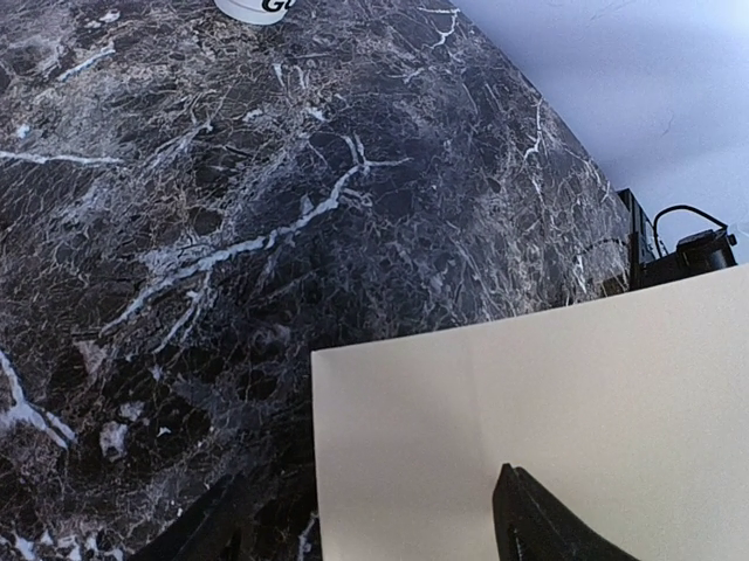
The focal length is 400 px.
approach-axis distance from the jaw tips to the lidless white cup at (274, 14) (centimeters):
24.7
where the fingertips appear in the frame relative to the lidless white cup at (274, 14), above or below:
below
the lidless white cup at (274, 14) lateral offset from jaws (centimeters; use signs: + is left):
+7.2
